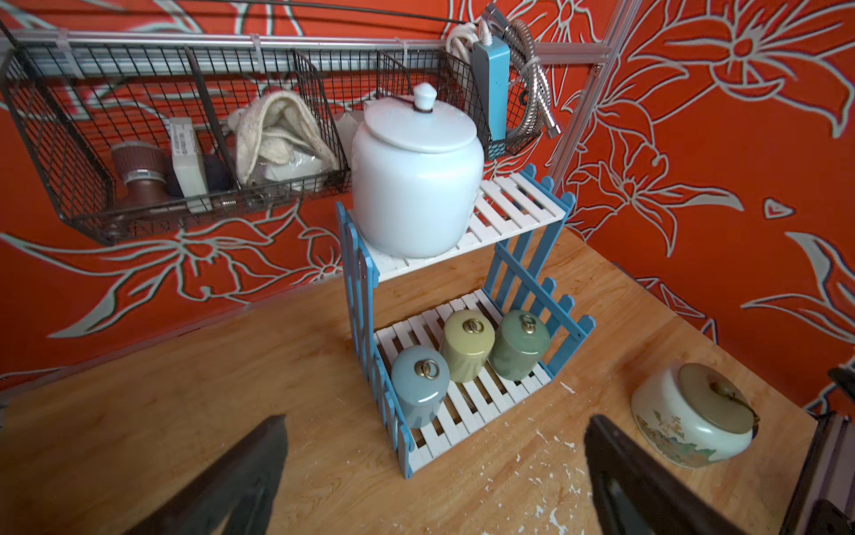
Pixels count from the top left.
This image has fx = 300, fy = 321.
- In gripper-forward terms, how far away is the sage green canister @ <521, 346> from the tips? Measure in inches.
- About 11.4 in
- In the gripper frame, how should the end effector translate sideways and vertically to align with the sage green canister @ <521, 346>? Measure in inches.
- 5.3 in right, 9.1 in down
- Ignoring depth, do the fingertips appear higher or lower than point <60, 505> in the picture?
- Higher
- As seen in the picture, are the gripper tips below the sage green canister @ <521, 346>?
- Yes
